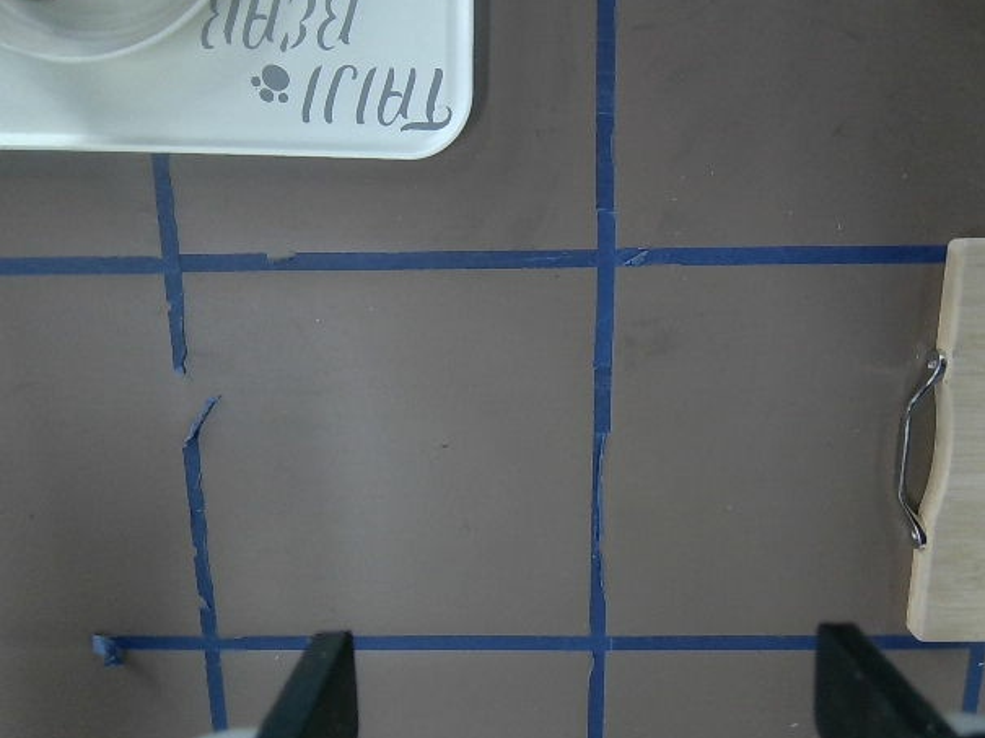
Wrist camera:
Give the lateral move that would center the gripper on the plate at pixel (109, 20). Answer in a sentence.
The TCP must translate sideways to align with the plate at pixel (109, 20), by 23.2 cm to the left.
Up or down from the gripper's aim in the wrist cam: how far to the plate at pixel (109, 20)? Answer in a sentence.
In the gripper's frame, the plate at pixel (109, 20) sits relative to its pointing line, up or down, at 21.6 cm up.
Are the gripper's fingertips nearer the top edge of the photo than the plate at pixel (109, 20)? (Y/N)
N.
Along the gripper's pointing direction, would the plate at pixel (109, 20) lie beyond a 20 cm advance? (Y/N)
Y
